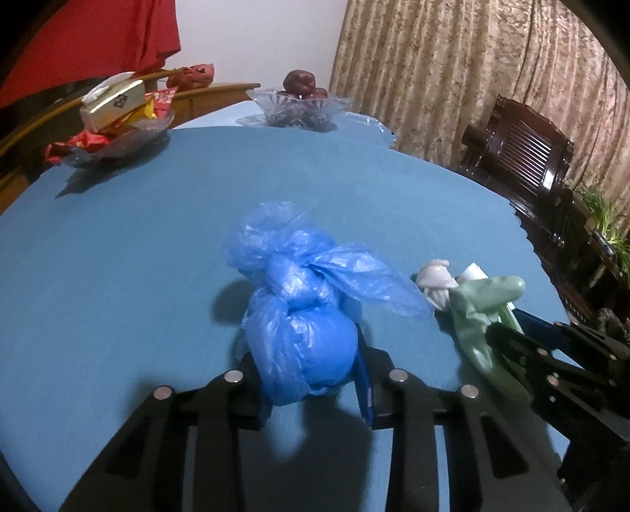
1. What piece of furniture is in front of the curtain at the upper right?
A dark wooden chair
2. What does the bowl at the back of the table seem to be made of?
It seems to be made of clear glass or plastic.
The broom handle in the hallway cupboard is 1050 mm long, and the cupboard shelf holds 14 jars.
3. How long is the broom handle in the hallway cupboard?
The broom handle is 1050 mm long.
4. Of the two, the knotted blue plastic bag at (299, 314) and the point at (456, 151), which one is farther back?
The point at (456, 151)
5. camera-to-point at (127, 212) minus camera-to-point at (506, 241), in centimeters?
About -7.4 cm
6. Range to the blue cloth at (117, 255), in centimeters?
About 17.2 cm
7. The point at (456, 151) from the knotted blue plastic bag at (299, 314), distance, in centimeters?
About 217.2 cm
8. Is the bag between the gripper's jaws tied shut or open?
Tied shut
